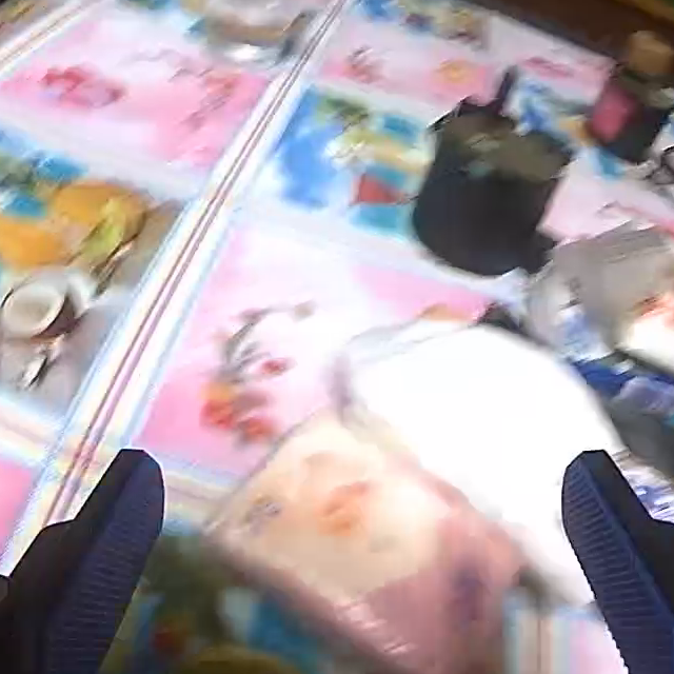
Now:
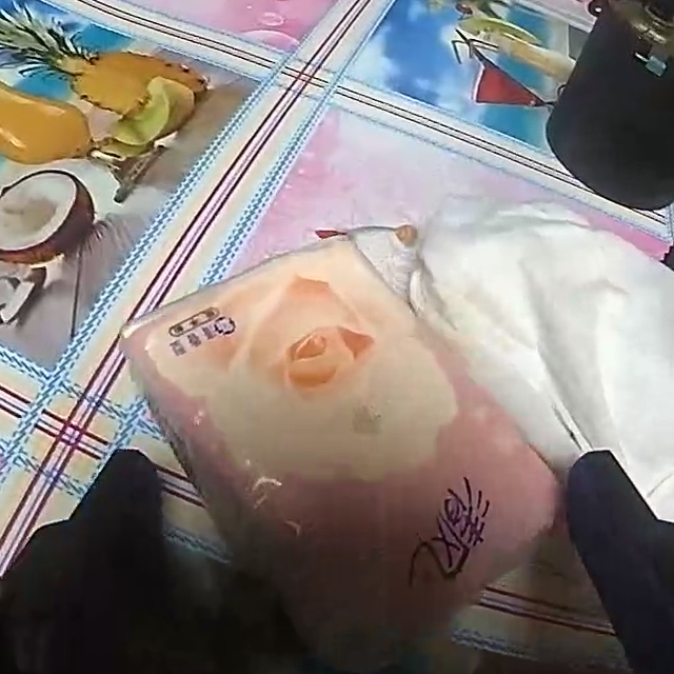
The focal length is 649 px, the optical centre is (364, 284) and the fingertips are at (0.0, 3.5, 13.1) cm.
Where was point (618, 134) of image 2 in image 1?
[463, 222]
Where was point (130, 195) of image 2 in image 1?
[103, 293]
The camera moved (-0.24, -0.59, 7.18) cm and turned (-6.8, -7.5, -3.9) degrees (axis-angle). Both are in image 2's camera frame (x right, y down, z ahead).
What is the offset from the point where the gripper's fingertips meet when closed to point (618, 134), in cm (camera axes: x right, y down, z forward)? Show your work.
Same point in image 1: (463, 222)
Lens distortion: too large to triangulate
Estimated depth ≈ 19.9 cm
Right of the camera ≈ 8.4 cm
Down from the camera ≈ -5.0 cm
From the fingertips = (right, down, depth) - fingertips = (8.4, -5.0, 19.9) - (0.0, 3.5, 13.1) = (8.4, -8.5, 6.8) cm
Between the fingers? no
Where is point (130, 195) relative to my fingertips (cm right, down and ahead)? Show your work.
Same point in image 1: (103, 293)
Lens distortion: too large to triangulate
Estimated depth ≈ 16.7 cm
Right of the camera ≈ -6.4 cm
Down from the camera ≈ -2.4 cm
From the fingertips = (right, down, depth) - fingertips = (-6.4, -2.4, 16.7) - (0.0, 3.5, 13.1) = (-6.4, -5.9, 3.6) cm
Between the fingers? no
